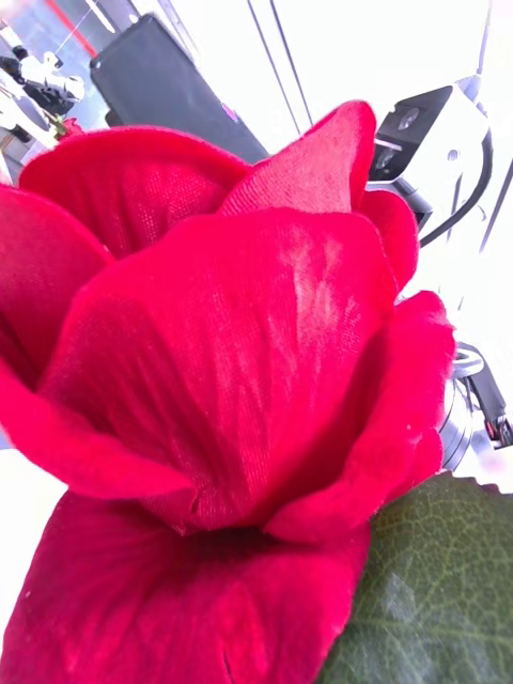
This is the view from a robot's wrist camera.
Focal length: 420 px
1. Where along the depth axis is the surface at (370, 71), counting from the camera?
About 9.5 feet
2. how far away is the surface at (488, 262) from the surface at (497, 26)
About 6.5 feet
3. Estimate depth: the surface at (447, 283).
About 14.6 feet
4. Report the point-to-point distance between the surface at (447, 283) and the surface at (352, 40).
About 8.5 feet
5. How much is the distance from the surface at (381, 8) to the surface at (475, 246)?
About 6.6 feet
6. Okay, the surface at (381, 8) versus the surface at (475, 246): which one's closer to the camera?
The surface at (381, 8)
